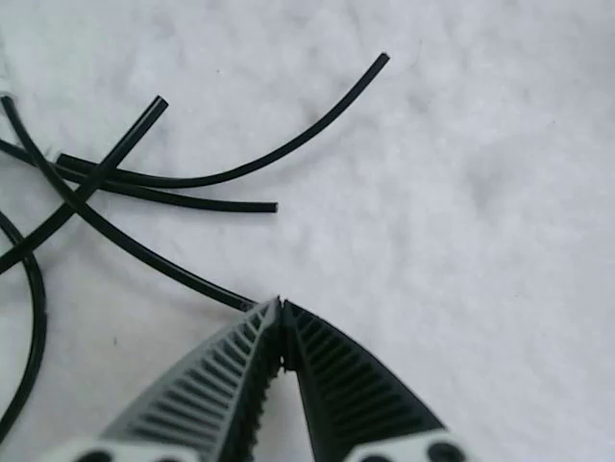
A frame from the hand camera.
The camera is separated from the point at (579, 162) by 5.1 in.
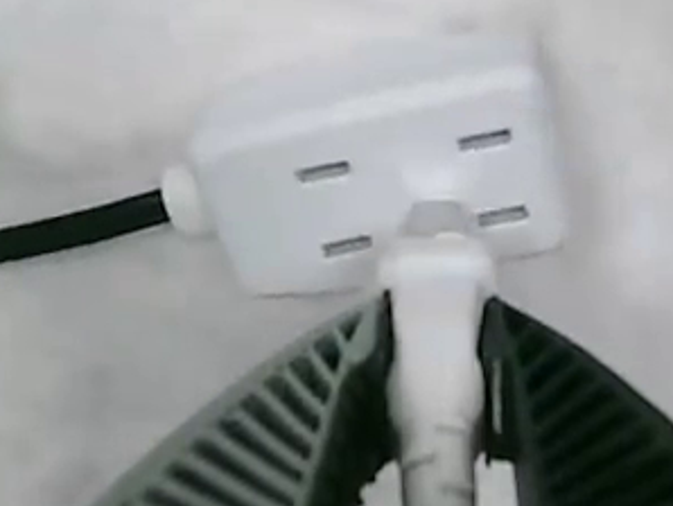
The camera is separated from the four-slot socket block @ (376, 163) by 5.6 in.
